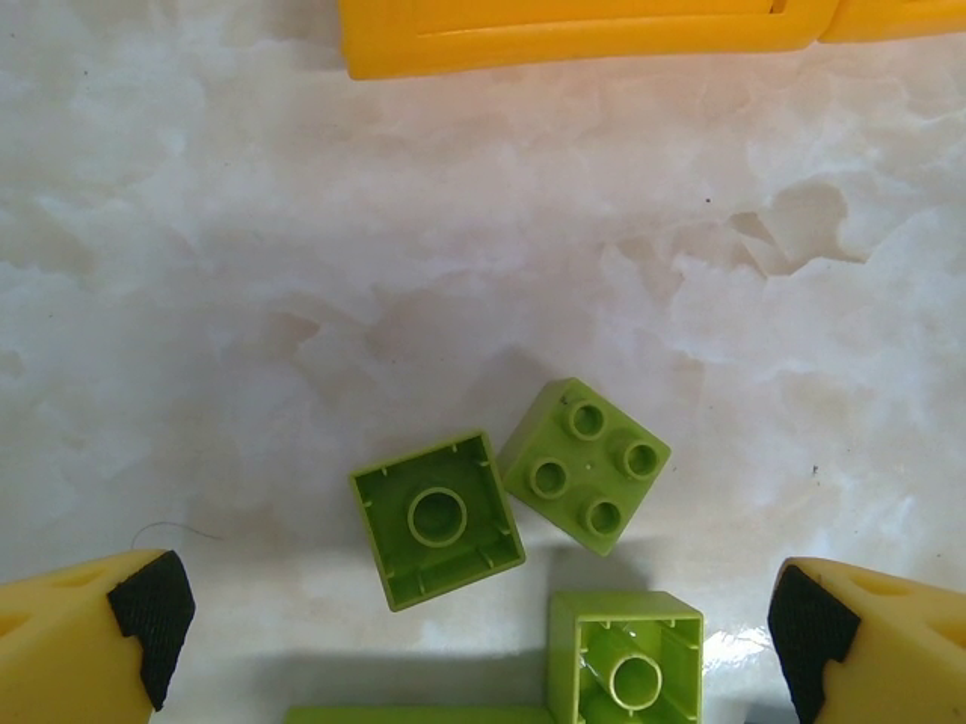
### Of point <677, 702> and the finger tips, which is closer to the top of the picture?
The finger tips are closer to the top edge than point <677, 702>.

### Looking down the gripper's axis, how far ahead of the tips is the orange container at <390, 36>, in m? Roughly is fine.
0.07 m.

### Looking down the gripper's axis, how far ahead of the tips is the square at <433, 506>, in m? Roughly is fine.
0.04 m.

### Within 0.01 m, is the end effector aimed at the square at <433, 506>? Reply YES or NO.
NO

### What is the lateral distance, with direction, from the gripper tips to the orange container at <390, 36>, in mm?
About 19 mm to the left, I think.

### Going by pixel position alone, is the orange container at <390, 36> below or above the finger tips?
In the picture, the orange container at <390, 36> is above the finger tips.

